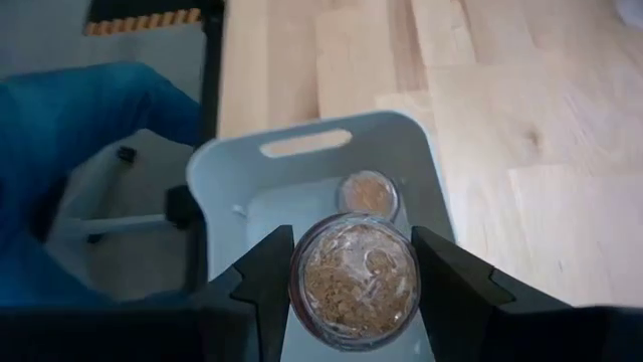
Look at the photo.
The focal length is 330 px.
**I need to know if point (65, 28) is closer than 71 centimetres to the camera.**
no

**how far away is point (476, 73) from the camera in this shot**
27.5 centimetres

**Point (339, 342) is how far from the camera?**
8.3 centimetres

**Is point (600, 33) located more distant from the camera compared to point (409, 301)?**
yes

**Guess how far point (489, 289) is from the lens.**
6.4 centimetres

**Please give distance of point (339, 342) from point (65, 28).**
201.2 centimetres

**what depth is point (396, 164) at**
22.6 centimetres

